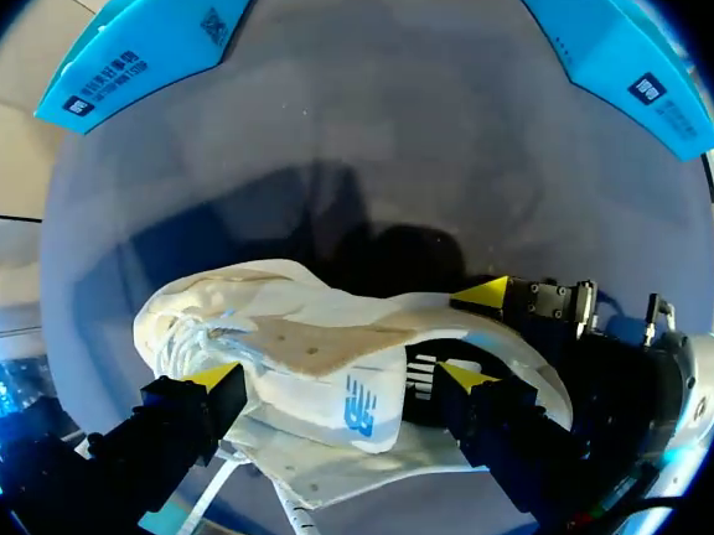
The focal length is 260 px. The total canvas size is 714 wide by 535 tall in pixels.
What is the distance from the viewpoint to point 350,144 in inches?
7.44

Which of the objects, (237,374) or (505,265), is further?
(505,265)

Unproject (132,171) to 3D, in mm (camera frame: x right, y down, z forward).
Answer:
(-268, -117, 212)

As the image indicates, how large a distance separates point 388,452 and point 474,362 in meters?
0.074

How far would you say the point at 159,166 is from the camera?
0.680ft

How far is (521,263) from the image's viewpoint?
0.581 feet

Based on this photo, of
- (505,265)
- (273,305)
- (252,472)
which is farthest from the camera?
(252,472)

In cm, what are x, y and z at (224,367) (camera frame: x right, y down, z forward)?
(-5.3, 4.1, 9.2)

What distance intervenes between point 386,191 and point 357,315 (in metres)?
0.110

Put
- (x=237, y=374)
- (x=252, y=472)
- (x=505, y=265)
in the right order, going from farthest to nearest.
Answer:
(x=252, y=472)
(x=505, y=265)
(x=237, y=374)

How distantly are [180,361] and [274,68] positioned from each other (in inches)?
10.34

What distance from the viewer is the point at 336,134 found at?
190mm

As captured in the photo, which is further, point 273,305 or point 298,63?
point 298,63

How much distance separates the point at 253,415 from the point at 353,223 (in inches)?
5.60

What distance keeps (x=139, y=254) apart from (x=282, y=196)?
180mm

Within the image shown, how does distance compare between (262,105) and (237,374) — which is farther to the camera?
(262,105)

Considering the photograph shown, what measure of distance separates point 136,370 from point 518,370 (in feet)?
1.196

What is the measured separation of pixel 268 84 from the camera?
0.641ft

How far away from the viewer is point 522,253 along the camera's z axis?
0.581ft

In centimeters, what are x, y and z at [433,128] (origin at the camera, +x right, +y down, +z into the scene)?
(6.3, -11.1, 18.3)

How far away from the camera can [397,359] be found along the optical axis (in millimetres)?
99

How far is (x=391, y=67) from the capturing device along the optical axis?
0.185 metres

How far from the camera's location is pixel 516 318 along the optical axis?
13.5 cm
